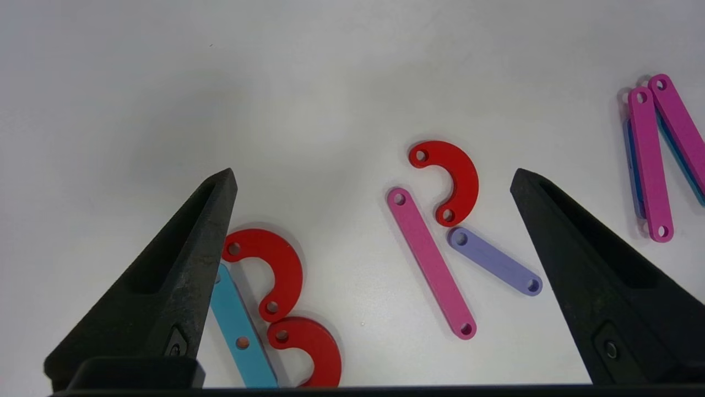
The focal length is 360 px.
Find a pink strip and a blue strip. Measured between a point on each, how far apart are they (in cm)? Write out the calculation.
Pink strip: at (400, 202), depth: about 27.6 cm
Blue strip: at (226, 302), depth: about 24.9 cm
Difference across the image: about 14.4 cm
Depth difference = 27.6 - 24.9 = 2.7 cm
Total distance = sqrt(difference across the image^2 + depth difference^2) = sqrt(14.4^2 + 2.7^2) = 14.7 cm
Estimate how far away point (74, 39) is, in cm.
25.4
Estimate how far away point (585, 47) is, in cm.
29.9
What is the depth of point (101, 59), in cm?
25.5
